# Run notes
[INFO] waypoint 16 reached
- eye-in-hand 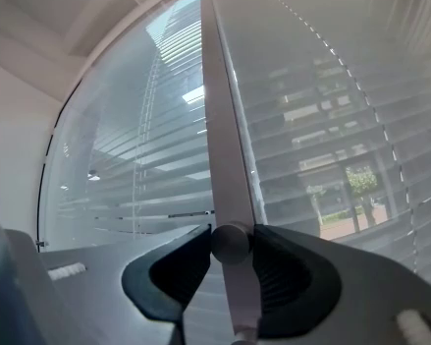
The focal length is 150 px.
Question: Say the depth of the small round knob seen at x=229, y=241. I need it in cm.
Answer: about 10.6 centimeters

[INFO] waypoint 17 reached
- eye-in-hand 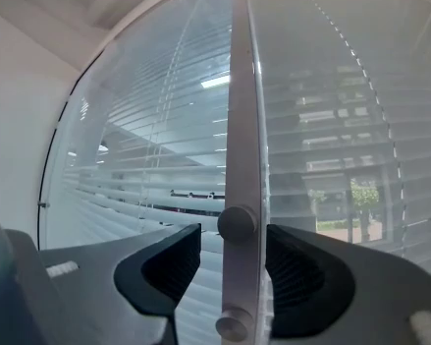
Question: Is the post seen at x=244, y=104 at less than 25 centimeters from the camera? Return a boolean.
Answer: true

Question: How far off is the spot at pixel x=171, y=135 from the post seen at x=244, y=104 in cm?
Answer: about 12.9 centimeters

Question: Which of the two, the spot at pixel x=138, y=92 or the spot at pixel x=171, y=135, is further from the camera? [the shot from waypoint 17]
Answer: the spot at pixel x=138, y=92

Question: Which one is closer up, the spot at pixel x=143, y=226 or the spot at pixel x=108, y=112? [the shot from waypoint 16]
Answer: the spot at pixel x=143, y=226

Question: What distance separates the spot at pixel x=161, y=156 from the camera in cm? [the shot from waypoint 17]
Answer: about 22.1 centimeters

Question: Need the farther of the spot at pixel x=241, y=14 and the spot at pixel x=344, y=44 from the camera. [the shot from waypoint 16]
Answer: the spot at pixel x=241, y=14

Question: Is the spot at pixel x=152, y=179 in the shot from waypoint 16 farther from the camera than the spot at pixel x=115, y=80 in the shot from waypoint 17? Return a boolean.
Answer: false

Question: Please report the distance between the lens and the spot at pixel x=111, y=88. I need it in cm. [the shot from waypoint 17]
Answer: about 40.5 centimeters

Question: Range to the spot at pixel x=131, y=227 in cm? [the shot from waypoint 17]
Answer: about 22.9 centimeters

